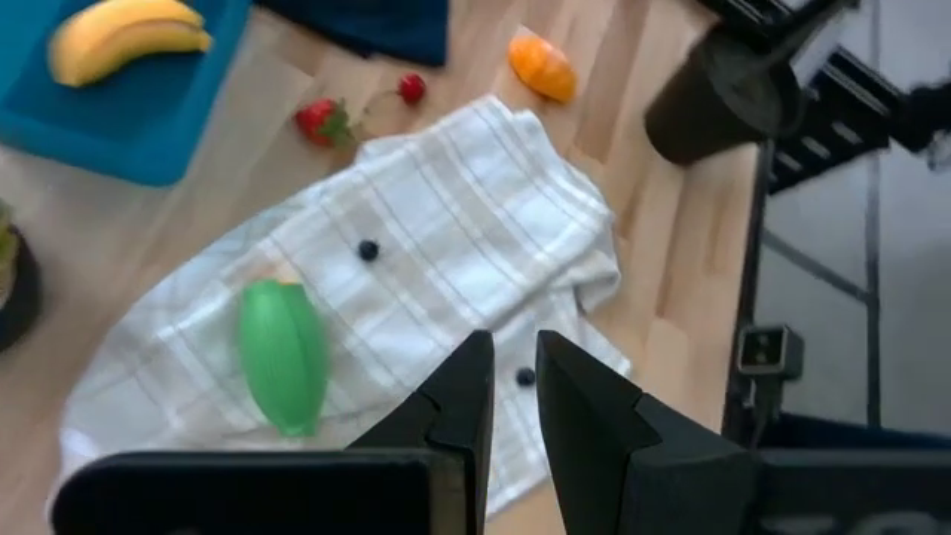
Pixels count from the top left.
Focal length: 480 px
Question: If the strawberry at pixel column 321, row 119 started tipping sideways toward the yellow banana at pixel column 121, row 30, which side of the strawberry at pixel column 321, row 119, left or right as the camera sees it, would need a brace?
(A) right
(B) left
Answer: B

Question: Were the photo reflected across its vertical midline, where would the yellow banana at pixel column 121, row 30 end up, right or left?
(A) left
(B) right
Answer: B

Question: Which way should the strawberry at pixel column 321, row 119 slide to reach the nearer side edge of the photo, left or right?
(A) left
(B) right
Answer: A

